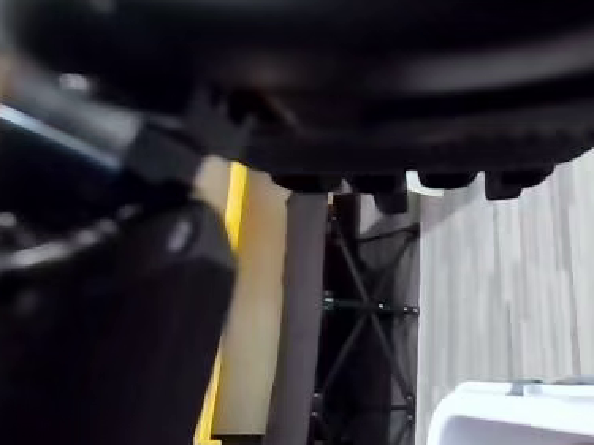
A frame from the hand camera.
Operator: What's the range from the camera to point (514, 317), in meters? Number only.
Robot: 1.022
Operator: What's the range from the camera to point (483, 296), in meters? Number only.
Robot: 1.139
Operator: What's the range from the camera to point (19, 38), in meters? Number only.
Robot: 0.056
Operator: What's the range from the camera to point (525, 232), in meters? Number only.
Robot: 1.039
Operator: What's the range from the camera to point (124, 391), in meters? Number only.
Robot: 0.059
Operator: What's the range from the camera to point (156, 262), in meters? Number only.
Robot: 0.060
